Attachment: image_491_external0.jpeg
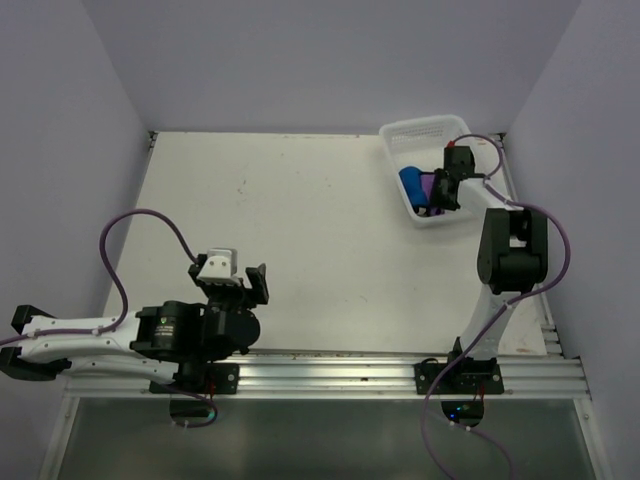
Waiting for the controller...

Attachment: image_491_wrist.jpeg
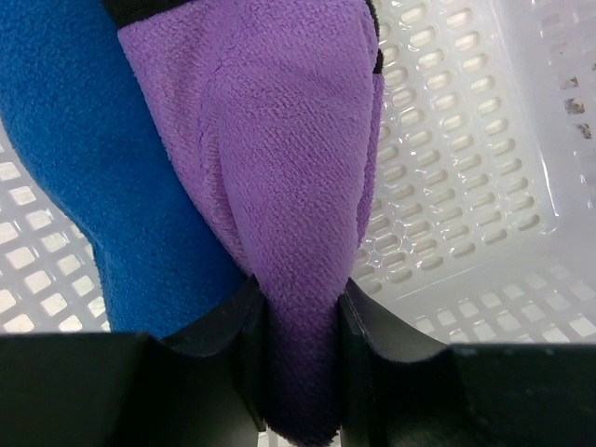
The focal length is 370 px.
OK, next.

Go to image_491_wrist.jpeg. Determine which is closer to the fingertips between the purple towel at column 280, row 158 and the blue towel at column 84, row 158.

The purple towel.

